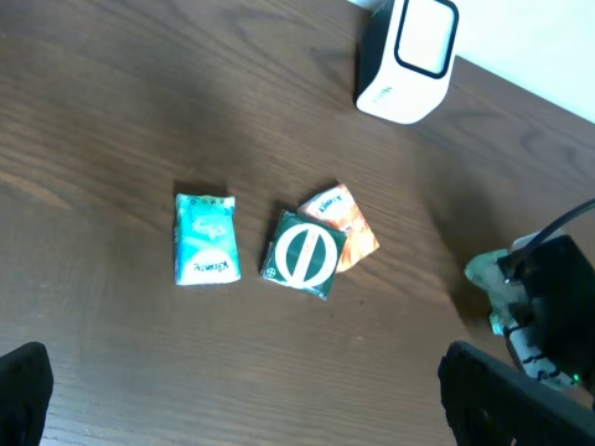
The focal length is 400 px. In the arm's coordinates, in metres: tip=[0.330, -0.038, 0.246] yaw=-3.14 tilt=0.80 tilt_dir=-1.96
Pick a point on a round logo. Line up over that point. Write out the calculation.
Round logo: pixel (317, 236)
Where the gripper would land: (124, 342)
Gap right in the image: about 0.154 m
Gap up in the image: about 0.093 m
Image right, in the arm's axes = (cos(yaw), sin(yaw)) = (cos(-3.14), sin(-3.14)) = (-1.000, -0.002)
Image up, in the arm's axes = (-sin(yaw), cos(yaw)) = (0.002, -1.000)
Move = gap right * image right + gap up * image up = 0.154 * (-1.000, -0.002) + 0.093 * (0.002, -1.000) = (-0.154, -0.093) m
Target = tip + move = (0.330, -0.038) + (-0.154, -0.093) = (0.176, -0.131) m
Distance to move = sqrt((-0.154)^2 + (-0.093)^2) = 0.180 m
Lined up to begin with (within 0.02 m)? 0.180 >= 0.02, so no
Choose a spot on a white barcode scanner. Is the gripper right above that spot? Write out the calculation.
White barcode scanner: pixel (405, 61)
Where the gripper would land: (124, 342)
Gap right in the image: about 0.249 m
Gap up in the image: about 0.282 m
Image right, in the arm's axes = (cos(yaw), sin(yaw)) = (cos(-3.14), sin(-3.14)) = (-1.000, -0.002)
Image up, in the arm's axes = (-sin(yaw), cos(yaw)) = (0.002, -1.000)
Move = gap right * image right + gap up * image up = 0.249 * (-1.000, -0.002) + 0.282 * (0.002, -1.000) = (-0.248, -0.282) m
Target = tip + move = (0.330, -0.038) + (-0.248, -0.282) = (0.082, -0.320) m
Distance to move = sqrt((-0.248)^2 + (-0.282)^2) = 0.376 m
Lined up (within 0.02 m)? 0.376 >= 0.02, so no
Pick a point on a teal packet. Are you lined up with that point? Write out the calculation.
Teal packet: pixel (205, 239)
Where the gripper would land: (124, 342)
Gap right in the image: about 0.053 m
Gap up in the image: about 0.082 m
Image right, in the arm's axes = (cos(yaw), sin(yaw)) = (cos(-3.14), sin(-3.14)) = (-1.000, -0.002)
Image up, in the arm's axes = (-sin(yaw), cos(yaw)) = (0.002, -1.000)
Move = gap right * image right + gap up * image up = 0.053 * (-1.000, -0.002) + 0.082 * (0.002, -1.000) = (-0.053, -0.082) m
Target = tip + move = (0.330, -0.038) + (-0.053, -0.082) = (0.277, -0.120) m
Distance to move = sqrt((-0.053)^2 + (-0.082)^2) = 0.098 m
Lined up (within 0.02 m)? 0.098 >= 0.02, so no
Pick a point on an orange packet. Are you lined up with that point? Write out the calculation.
Orange packet: pixel (331, 208)
Where the gripper would land: (124, 342)
Gap right in the image: about 0.179 m
Gap up in the image: about 0.125 m
Image right, in the arm's axes = (cos(yaw), sin(yaw)) = (cos(-3.14), sin(-3.14)) = (-1.000, -0.002)
Image up, in the arm's axes = (-sin(yaw), cos(yaw)) = (0.002, -1.000)
Move = gap right * image right + gap up * image up = 0.179 * (-1.000, -0.002) + 0.125 * (0.002, -1.000) = (-0.179, -0.125) m
Target = tip + move = (0.330, -0.038) + (-0.179, -0.125) = (0.151, -0.163) m
Distance to move = sqrt((-0.179)^2 + (-0.125)^2) = 0.218 m
Lined up (within 0.02 m)? 0.218 >= 0.02, so no
